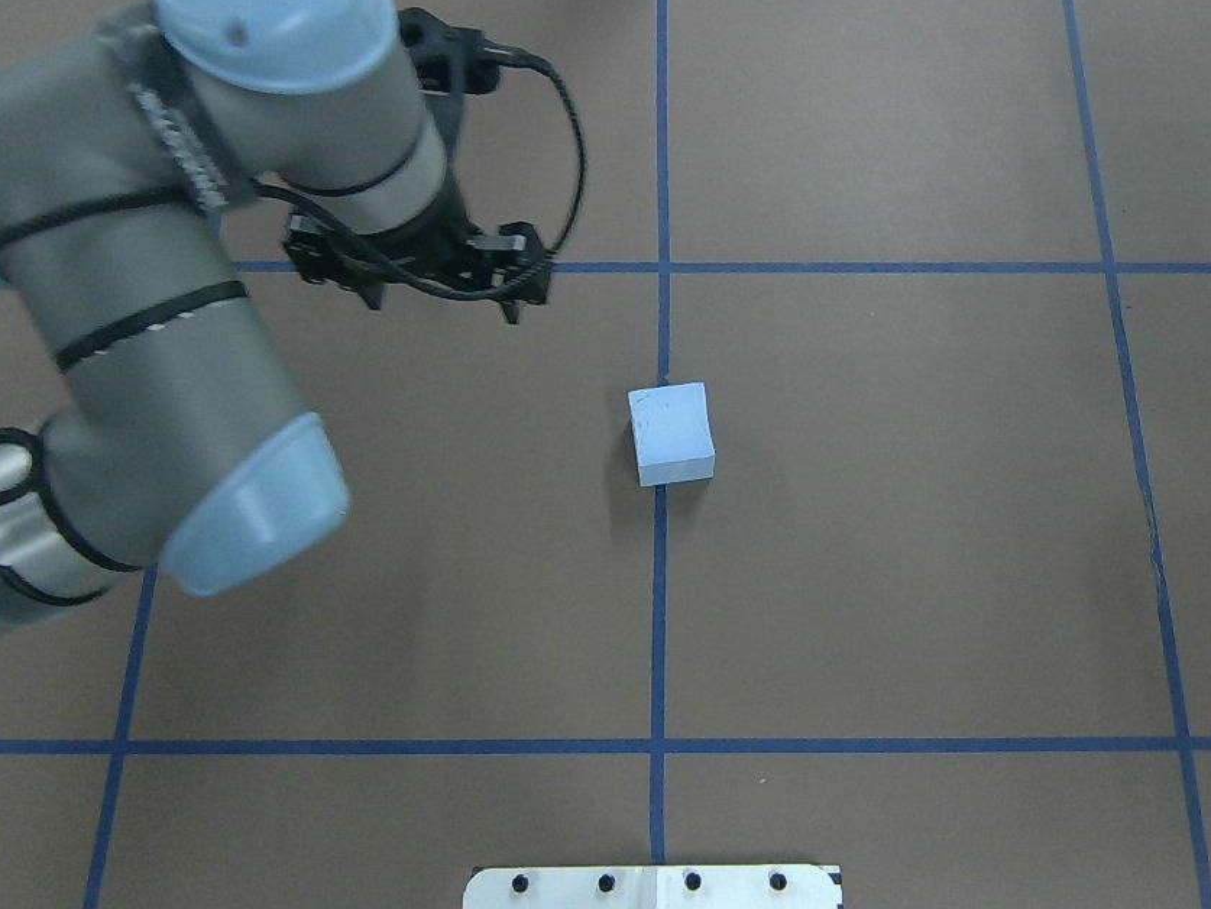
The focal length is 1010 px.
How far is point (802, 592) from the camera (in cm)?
79.7
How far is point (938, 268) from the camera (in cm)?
90.1
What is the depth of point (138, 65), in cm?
36.4
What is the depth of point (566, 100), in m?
0.967
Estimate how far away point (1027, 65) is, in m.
0.983
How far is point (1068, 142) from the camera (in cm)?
95.1
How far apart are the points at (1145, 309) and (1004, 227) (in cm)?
14.1
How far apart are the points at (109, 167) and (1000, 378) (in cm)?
69.1
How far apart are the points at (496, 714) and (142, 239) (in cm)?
49.4
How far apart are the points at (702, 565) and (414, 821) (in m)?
0.282
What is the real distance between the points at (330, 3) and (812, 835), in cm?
63.5
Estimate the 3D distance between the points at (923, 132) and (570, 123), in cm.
33.2
